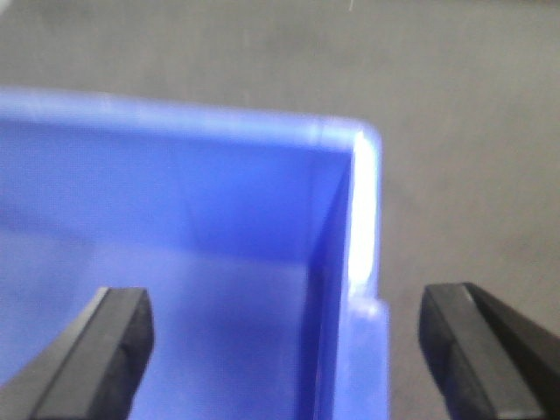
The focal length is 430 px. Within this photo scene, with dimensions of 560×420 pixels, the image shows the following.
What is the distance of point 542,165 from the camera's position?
0.500 metres

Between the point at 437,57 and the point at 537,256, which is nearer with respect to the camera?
the point at 537,256

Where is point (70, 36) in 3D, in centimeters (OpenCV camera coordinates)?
(-31.5, -24.2, 66.0)

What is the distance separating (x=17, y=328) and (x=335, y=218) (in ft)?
0.976

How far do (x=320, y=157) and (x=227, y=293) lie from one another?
6.81 inches

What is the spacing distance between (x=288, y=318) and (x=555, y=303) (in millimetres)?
249

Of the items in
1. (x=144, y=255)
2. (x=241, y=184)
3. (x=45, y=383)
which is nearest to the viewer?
(x=45, y=383)

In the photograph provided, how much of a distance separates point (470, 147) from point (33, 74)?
58.8cm

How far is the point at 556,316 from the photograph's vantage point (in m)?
0.398

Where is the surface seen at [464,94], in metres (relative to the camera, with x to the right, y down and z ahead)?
(0.241, -0.132, 0.569)

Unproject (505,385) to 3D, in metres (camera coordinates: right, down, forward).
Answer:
(0.041, 0.034, 0.079)

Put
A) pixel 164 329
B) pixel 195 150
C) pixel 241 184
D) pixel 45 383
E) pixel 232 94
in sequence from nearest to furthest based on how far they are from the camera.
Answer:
pixel 45 383 < pixel 195 150 < pixel 241 184 < pixel 164 329 < pixel 232 94

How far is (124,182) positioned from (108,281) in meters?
0.112

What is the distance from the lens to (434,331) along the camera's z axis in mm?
101

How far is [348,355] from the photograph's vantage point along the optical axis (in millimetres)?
210

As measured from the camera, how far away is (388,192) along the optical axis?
1.574ft

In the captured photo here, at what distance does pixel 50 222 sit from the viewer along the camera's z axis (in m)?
0.423

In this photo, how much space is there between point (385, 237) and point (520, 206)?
6.04 inches

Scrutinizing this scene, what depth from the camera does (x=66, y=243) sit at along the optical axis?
1.426ft

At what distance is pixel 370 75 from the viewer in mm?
591

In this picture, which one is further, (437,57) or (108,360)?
(437,57)

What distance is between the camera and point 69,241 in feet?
1.431

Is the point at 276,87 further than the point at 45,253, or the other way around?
the point at 276,87
